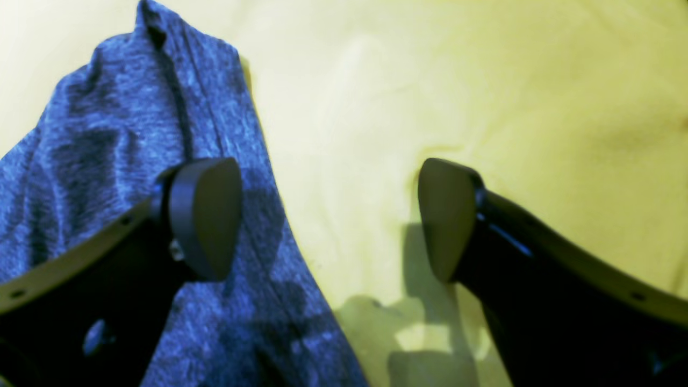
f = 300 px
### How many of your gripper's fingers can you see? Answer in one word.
Two

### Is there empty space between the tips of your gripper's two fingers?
Yes, there is.

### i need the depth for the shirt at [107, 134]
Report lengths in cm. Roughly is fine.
13

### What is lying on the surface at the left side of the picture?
A crumpled blue cloth

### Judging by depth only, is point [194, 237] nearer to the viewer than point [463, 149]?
Yes.

